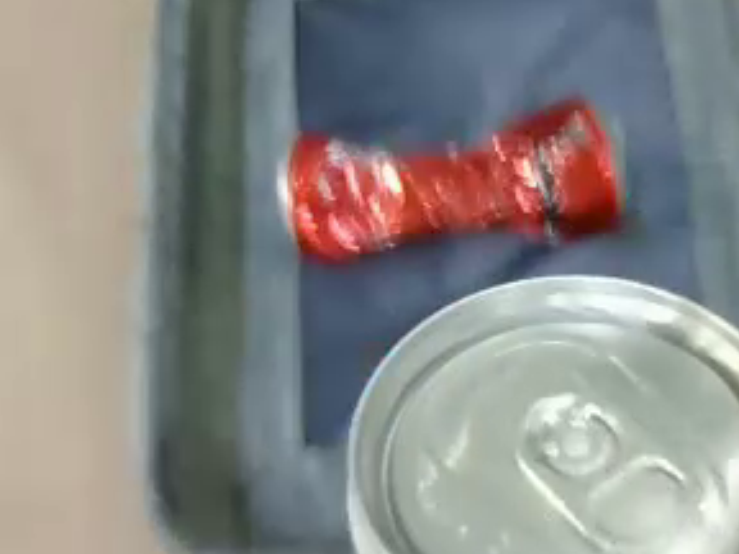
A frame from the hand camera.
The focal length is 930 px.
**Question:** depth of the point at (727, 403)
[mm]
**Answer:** 106 millimeters

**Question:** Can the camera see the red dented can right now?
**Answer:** Yes

